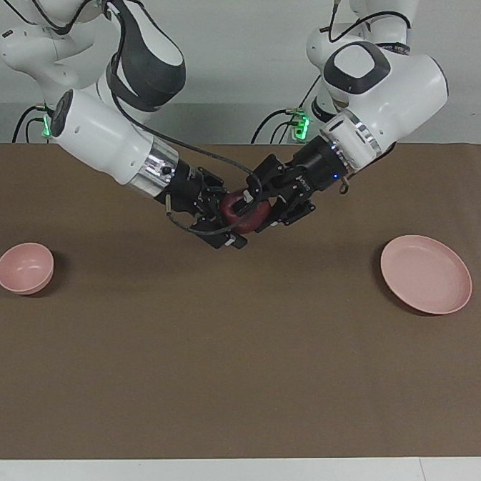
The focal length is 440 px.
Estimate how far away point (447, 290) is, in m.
0.972
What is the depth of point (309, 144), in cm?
65.5
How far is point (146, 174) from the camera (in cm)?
62.6
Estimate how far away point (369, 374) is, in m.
0.864
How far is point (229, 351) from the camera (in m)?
0.888
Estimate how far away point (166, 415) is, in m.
0.815
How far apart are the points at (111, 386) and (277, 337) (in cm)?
34.8
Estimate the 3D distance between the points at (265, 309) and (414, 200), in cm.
51.0
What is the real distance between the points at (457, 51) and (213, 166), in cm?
126.4
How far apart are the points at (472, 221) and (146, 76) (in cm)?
92.9
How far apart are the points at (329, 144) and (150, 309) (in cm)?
51.5
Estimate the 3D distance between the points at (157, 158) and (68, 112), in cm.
13.5
